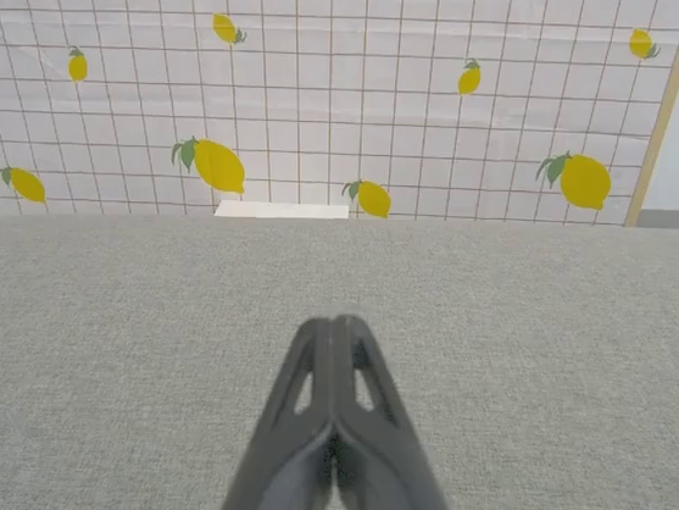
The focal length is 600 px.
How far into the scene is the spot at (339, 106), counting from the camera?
The spot at (339, 106) sits 92.6 centimeters from the camera.
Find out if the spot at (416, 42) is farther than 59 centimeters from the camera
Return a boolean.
True
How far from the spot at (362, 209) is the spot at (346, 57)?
The straight-line distance between the spot at (346, 57) and the spot at (362, 209) is 24.6 centimeters.
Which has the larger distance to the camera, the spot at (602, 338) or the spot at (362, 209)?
Of the spot at (602, 338) and the spot at (362, 209), the one farther from the camera is the spot at (362, 209).
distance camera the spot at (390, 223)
The spot at (390, 223) has a depth from the camera of 47.7 centimeters.
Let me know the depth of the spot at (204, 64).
In this image, the depth of the spot at (204, 64) is roughly 89.8 centimeters.
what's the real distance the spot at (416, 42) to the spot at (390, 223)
The distance from the spot at (416, 42) to the spot at (390, 223) is 49.3 centimeters.
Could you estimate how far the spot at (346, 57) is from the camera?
The spot at (346, 57) lies at roughly 89.1 centimeters from the camera.
